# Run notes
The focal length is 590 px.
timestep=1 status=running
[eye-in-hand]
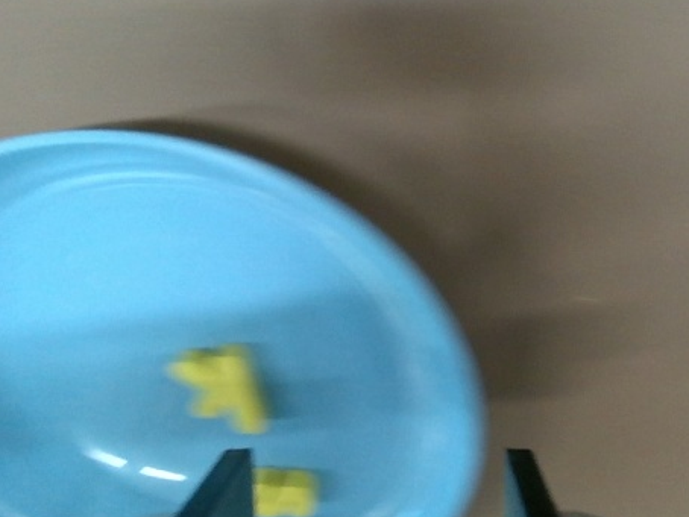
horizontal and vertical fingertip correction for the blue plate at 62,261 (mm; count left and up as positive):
(96, 58)
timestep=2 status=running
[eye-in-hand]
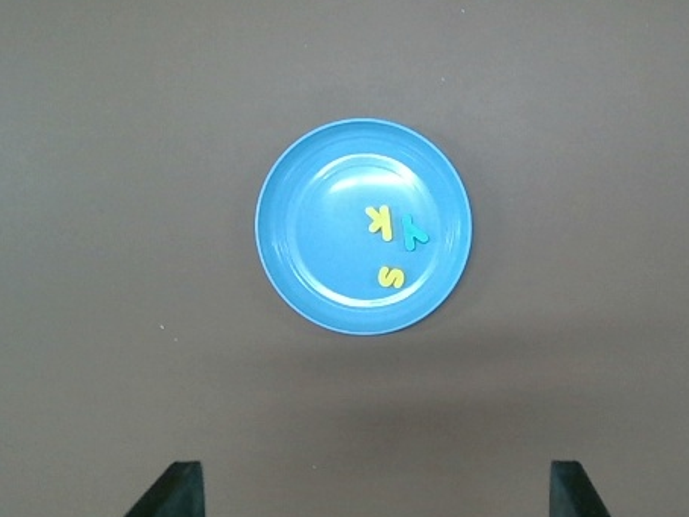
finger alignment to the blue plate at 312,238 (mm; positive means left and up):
(86, 41)
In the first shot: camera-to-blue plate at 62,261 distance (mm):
176
